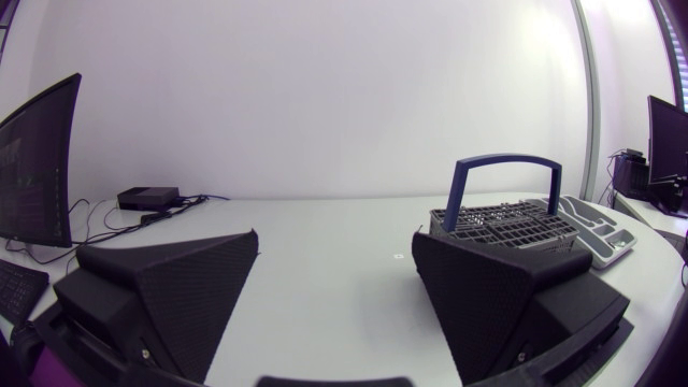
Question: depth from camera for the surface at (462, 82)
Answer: 74.3 centimetres

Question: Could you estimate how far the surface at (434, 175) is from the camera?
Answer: 81.6 centimetres

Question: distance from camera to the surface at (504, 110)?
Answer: 77.0 centimetres

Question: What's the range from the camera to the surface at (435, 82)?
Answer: 74.1 centimetres

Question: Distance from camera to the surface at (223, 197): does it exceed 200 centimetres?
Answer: No

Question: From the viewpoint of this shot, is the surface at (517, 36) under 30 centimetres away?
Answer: No

